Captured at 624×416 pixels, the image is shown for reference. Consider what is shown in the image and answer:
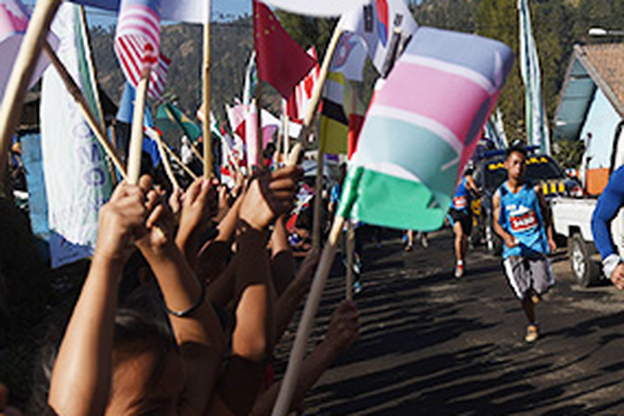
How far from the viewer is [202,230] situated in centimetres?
350

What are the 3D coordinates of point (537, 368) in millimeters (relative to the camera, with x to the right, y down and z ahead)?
(1941, 1375, 8640)

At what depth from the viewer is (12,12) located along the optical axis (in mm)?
3495

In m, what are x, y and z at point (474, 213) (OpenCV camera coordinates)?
(3.84, 0.11, 23.58)

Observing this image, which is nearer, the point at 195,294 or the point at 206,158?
the point at 195,294

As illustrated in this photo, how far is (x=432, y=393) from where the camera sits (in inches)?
323

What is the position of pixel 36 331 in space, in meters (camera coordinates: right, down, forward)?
(-3.30, 1.47, 12.15)

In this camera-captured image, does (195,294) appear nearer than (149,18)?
Yes

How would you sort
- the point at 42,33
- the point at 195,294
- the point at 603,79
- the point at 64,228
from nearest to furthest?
the point at 42,33, the point at 195,294, the point at 64,228, the point at 603,79

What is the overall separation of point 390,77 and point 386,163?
21cm

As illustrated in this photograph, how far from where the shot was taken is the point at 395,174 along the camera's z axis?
198 cm

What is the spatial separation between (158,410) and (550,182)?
1631cm

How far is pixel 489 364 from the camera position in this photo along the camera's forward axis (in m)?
9.08

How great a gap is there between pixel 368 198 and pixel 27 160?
26.5 feet

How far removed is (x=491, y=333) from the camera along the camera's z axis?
10697mm

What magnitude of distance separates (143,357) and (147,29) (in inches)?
113

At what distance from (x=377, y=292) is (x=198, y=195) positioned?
1247cm

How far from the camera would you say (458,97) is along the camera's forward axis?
2.05 metres

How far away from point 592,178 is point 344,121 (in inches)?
375

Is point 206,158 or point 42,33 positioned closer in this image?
point 42,33

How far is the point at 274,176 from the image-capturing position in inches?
127

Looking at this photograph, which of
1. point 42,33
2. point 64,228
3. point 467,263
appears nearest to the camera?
point 42,33

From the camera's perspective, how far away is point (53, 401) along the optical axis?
179cm
